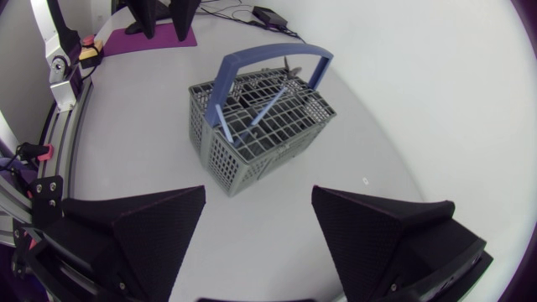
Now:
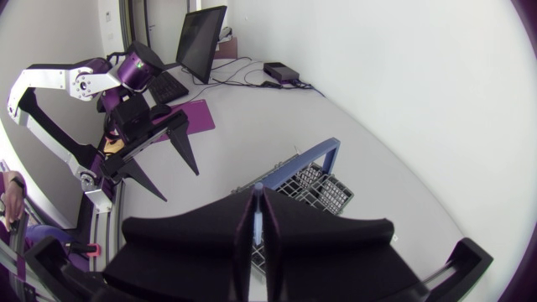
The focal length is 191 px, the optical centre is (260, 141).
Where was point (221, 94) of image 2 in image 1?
[207, 22]
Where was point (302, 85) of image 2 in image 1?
[288, 31]
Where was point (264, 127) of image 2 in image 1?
hidden
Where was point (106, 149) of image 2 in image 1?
[81, 52]
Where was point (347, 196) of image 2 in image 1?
[329, 115]
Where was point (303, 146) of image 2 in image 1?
hidden
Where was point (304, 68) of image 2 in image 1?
[293, 19]
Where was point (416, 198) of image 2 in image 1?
[384, 155]
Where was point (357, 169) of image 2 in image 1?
hidden
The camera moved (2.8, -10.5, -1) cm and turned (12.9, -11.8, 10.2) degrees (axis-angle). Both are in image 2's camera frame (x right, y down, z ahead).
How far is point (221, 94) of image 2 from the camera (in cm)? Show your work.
In image 1: (207, 22)
Lens distortion: too large to triangulate
Depth by eye ≈ 88.2 cm
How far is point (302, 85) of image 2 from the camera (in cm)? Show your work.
In image 1: (288, 31)
Lens distortion: too large to triangulate
Depth by eye ≈ 97.7 cm
